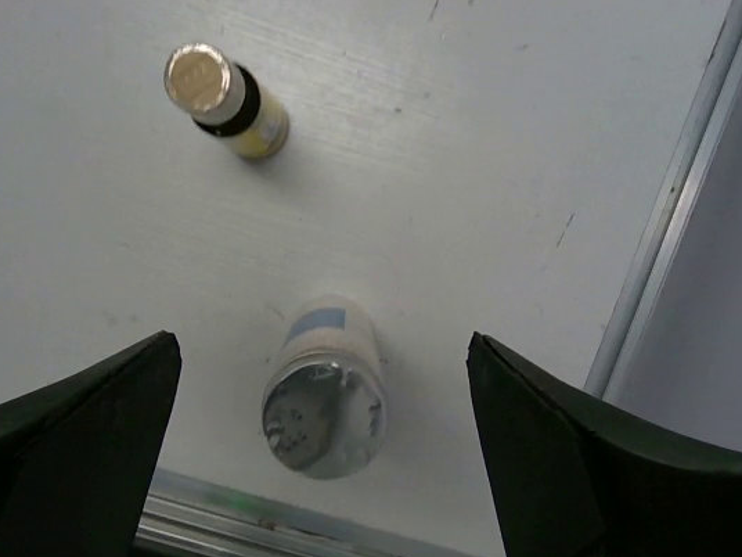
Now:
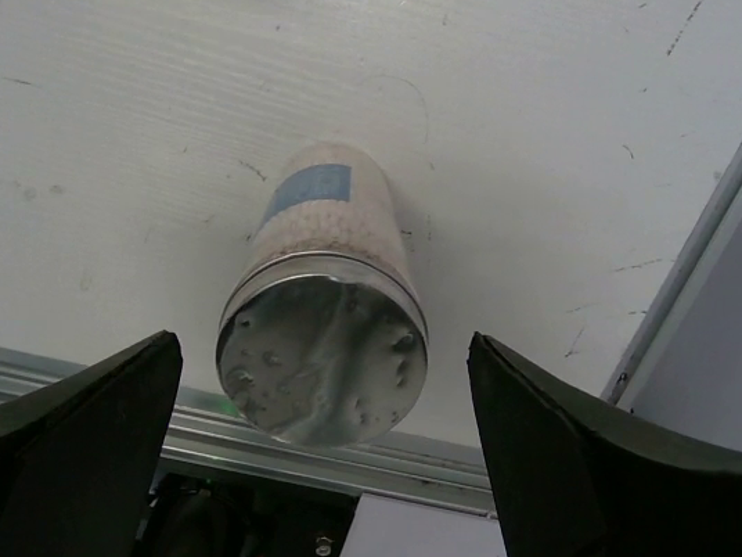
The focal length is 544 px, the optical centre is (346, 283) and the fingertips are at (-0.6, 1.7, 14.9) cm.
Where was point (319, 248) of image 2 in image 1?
[326, 350]
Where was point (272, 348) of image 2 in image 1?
[296, 408]
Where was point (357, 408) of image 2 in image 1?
[345, 449]
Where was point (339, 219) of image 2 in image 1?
[338, 339]
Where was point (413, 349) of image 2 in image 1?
[380, 412]
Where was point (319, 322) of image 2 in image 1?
[326, 392]
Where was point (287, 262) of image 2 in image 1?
[305, 357]
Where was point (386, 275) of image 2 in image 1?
[368, 370]
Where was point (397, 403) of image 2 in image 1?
[370, 447]
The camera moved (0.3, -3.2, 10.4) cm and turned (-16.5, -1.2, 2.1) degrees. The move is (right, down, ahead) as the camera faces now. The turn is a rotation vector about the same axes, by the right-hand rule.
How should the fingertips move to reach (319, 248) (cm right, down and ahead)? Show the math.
In image 1: (326, 350)
Lens distortion: small
Without the rotation = (326, 350) rotated by (16.5, 1.2, -2.1) degrees = (337, 193)
Disparity in y = 193 - 248 = -55 px
Pixels from centre = 193 - 283 = -90 px
Depth = (focal length * move down - pixels from centre * move ahead) / disparity = (544 * (-3.2) - (-90) * 10.4) / (-55) = (-1740.8 - (-936)) / (-55) = -804.8 / (-55) = 14.6 cm
Right of the camera = (x - centre x) * depth / focal length = (319 - 346) * 14.6 / 544 = -0.7 cm
Down from the camera = (y - centre y) * depth / focal length = (248 - 283) * 14.6 / 544 = -0.9 cm
From the fingertips = (right, down, depth) - fingertips = (-0.7, -0.9, 14.6) - (-0.6, 1.7, 14.9) = (-0.1, -2.6, -0.3) cm
If I closed now, would that point be between the fingertips? no
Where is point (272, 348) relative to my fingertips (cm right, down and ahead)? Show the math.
In image 1: (296, 408)
Lens distortion: small
Without the rotation = (296, 408) rotated by (16.5, 1.2, -2.1) degrees = (310, 251)
Disparity in y = 251 - 348 = -97 px
Pixels from centre = 251 - 283 = -32 px
Depth = (focal length * move down - pixels from centre * move ahead) / disparity = (544 * (-3.2) - (-32) * 10.4) / (-97) = (-1740.8 - (-332.8)) / (-97) = -1408 / (-97) = 14.5 cm
Right of the camera = (x - centre x) * depth / focal length = (272 - 346) * 14.5 / 544 = -2.0 cm
Down from the camera = (y - centre y) * depth / focal length = (348 - 283) * 14.5 / 544 = 1.7 cm
From the fingertips = (right, down, depth) - fingertips = (-2.0, 1.7, 14.5) - (-0.6, 1.7, 14.9) = (-1.4, 0.0, -0.4) cm
If I closed now, would that point be between the fingertips? yes
